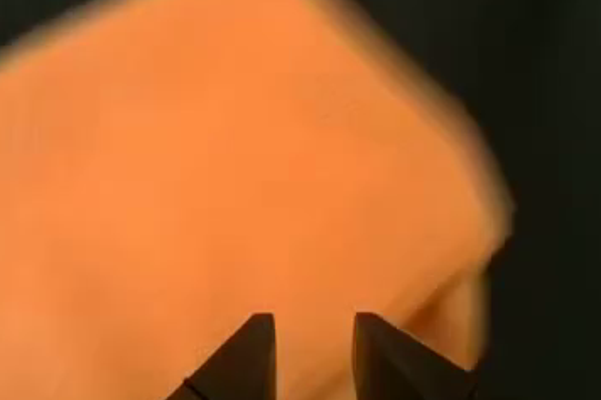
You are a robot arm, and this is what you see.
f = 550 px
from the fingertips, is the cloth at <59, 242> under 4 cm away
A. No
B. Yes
A. No
